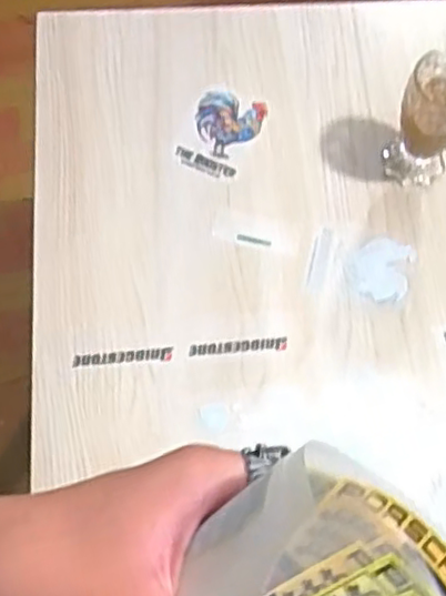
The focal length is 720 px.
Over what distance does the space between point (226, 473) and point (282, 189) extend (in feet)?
1.882

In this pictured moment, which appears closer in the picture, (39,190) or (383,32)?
(39,190)

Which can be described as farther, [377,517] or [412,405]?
[412,405]

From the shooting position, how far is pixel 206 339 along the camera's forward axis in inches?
27.26

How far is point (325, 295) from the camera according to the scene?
718 millimetres

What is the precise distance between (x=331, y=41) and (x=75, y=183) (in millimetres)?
337

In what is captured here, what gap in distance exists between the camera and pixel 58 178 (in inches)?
29.99

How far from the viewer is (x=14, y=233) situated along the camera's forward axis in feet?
5.023

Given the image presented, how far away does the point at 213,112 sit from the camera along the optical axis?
2.625 ft

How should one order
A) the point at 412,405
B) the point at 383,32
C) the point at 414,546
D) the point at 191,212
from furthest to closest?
the point at 383,32
the point at 191,212
the point at 412,405
the point at 414,546

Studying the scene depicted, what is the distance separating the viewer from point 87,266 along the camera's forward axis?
0.730m

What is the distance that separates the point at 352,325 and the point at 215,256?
0.154 metres

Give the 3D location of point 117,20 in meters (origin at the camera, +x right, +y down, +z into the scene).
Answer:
(-0.118, -0.307, 0.827)

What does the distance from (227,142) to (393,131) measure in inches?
7.09

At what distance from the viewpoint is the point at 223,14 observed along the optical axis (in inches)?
33.35

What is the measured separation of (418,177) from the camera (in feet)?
2.536

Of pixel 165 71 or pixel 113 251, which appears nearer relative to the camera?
pixel 113 251

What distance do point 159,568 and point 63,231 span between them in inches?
22.68

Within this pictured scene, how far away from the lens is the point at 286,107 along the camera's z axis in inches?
32.02

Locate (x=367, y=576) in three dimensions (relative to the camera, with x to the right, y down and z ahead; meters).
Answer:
(0.044, 0.085, 0.214)

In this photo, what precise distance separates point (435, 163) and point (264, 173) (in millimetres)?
181

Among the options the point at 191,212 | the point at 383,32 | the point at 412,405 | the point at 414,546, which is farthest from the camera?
the point at 383,32

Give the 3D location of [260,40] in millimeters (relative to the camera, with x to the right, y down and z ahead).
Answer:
(42, -289, 838)
